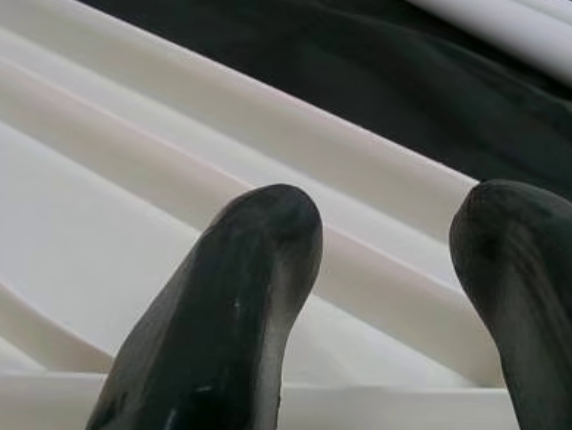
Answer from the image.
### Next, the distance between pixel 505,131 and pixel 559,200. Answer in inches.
10.6 inches

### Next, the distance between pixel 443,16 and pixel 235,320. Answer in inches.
15.6 inches

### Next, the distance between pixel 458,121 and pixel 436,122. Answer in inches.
0.5 inches

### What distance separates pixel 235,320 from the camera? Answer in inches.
2.5 inches

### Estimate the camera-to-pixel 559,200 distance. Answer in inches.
3.1 inches

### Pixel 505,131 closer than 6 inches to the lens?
No

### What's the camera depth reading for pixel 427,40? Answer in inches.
15.3 inches

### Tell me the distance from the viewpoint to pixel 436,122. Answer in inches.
13.2 inches

